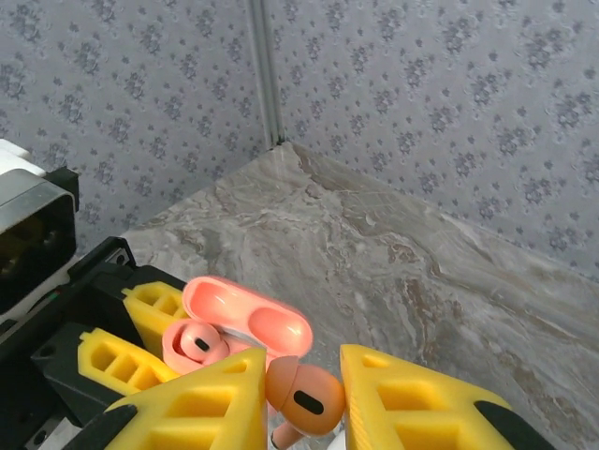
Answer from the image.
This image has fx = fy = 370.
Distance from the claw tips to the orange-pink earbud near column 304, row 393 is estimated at 0.4 in.
